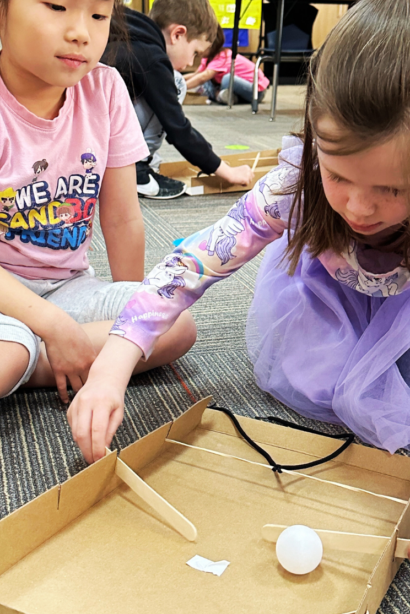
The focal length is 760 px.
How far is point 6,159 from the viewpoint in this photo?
90 cm

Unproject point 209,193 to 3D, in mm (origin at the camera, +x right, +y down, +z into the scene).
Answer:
(13, -304, 2056)

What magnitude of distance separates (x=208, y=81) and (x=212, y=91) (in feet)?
0.17

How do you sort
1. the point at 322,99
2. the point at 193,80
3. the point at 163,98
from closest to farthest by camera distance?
the point at 322,99, the point at 163,98, the point at 193,80

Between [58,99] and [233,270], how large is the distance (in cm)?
31

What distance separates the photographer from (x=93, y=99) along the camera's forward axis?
0.99 metres

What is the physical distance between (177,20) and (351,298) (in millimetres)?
1525

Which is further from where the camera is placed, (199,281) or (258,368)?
(258,368)

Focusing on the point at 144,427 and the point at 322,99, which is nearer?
the point at 322,99

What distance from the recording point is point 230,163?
210cm

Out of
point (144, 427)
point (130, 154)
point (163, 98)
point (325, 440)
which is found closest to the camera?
point (325, 440)

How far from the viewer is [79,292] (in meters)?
1.00

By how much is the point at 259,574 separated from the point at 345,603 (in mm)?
68

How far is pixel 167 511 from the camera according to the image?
63cm

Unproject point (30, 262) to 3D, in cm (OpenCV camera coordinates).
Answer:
(-22, -6, 97)

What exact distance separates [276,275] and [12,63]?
1.32ft

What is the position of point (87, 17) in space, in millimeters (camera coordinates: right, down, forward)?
(-125, -310, 833)

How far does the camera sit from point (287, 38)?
398 centimetres

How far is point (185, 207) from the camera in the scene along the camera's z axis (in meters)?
1.91

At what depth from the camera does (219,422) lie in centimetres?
79

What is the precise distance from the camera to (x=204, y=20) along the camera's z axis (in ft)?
7.26

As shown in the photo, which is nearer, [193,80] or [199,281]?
[199,281]

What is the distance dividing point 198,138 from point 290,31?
2.34m
